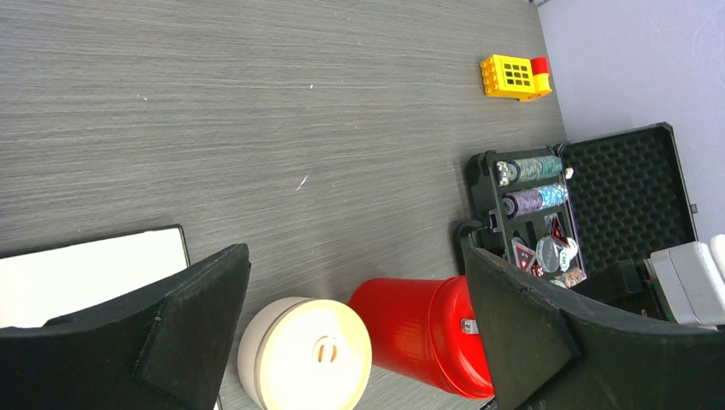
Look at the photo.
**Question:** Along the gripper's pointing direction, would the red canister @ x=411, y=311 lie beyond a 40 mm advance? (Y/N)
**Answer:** Y

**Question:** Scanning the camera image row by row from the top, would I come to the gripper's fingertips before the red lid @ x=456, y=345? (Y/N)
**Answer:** Y

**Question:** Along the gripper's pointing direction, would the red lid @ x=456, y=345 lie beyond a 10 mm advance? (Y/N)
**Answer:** Y

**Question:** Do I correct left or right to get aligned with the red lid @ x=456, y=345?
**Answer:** right

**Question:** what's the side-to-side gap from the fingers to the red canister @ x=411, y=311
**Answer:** right: 0.050 m

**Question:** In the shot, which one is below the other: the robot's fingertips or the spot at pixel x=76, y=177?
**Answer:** the robot's fingertips

